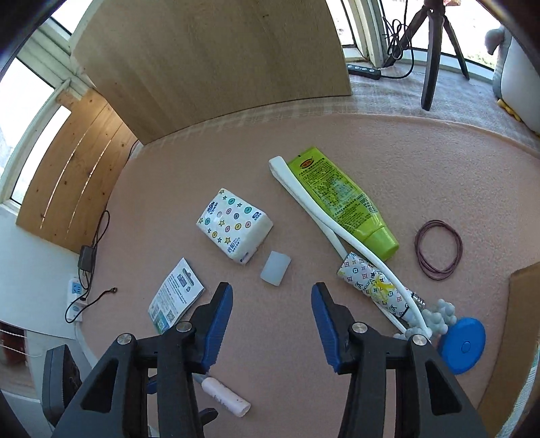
**Question:** Starting at the tissue pack in the picture, which direction, right or left, leads horizontally to the patterned tube seen at [374, 286]?
**Answer:** Right

**Question:** Would the tissue pack fit inside a box that only just holds the white eraser-like block seen at [275, 268]?
**Answer:** No

**Question:** Seen from the camera, which direction should I sweep my arm to get from the patterned tube seen at [374, 286] over to the tissue pack: right or left?
**Answer:** Left

**Question:** Suppose a robot must pull the white massager, not push it, so it lines up with the image centre. Which side of the white massager should the gripper hold, left or right?
**Answer:** Left

**Question:** To slide the white massager toward the centre of the photo, which side of it should I push, right or left?
**Answer:** Right

